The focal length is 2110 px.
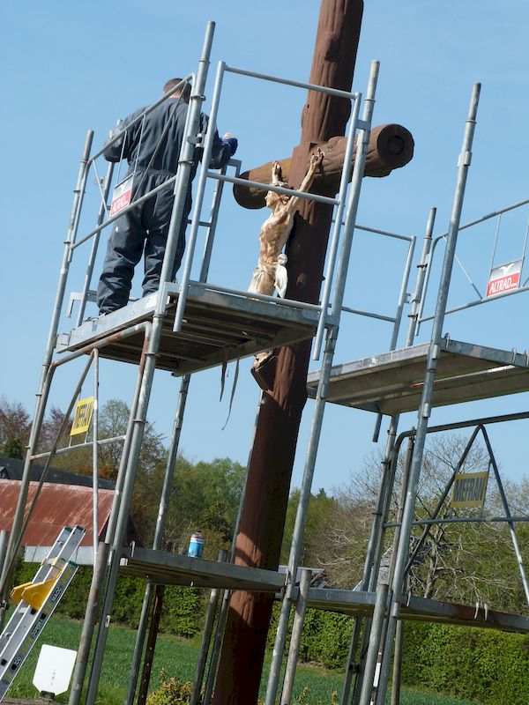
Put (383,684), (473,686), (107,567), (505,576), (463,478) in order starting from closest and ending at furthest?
(107,567) < (383,684) < (463,478) < (473,686) < (505,576)

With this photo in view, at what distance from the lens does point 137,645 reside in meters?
18.8

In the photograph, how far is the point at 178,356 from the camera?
16.9 m

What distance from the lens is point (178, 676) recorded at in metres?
44.6

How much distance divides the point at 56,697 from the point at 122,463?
21391 millimetres

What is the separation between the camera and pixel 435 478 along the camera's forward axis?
75237 millimetres

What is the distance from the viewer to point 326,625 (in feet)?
202

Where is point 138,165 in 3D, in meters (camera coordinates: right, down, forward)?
(-0.89, -1.33, 15.02)

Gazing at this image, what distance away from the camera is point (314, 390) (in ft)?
58.9

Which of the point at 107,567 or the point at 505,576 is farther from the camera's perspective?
the point at 505,576

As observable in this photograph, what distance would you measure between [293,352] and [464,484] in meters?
1.74

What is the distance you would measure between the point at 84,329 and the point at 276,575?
3.34 metres

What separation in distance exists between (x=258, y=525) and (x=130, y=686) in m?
3.24

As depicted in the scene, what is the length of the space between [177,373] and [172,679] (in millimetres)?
10451

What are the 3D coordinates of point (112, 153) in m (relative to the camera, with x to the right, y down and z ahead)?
(-1.14, -1.49, 15.88)

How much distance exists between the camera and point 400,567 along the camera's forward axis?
1357cm

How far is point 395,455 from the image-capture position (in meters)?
18.7

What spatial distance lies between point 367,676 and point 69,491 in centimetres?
5690

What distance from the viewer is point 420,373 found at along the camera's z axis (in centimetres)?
1589

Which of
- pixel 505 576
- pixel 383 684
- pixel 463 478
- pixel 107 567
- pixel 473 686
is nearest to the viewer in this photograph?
pixel 107 567

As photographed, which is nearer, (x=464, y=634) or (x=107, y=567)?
(x=107, y=567)

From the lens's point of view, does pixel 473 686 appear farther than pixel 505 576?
No

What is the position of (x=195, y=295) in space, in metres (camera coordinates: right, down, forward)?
(-0.40, -0.33, 12.29)
